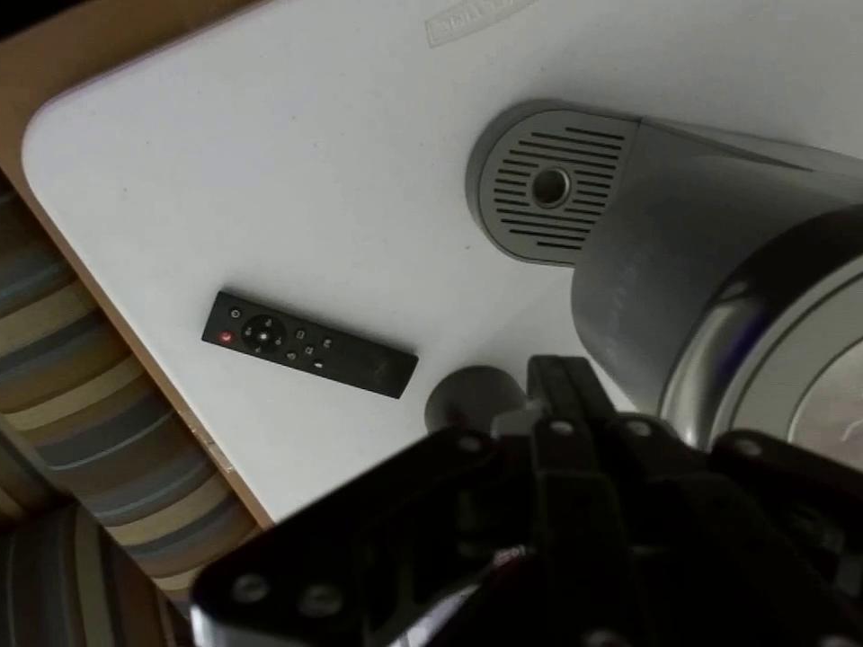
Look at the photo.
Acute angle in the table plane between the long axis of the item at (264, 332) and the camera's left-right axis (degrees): 26
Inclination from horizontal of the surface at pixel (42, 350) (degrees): 5
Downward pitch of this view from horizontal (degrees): 62
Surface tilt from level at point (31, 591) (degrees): 58
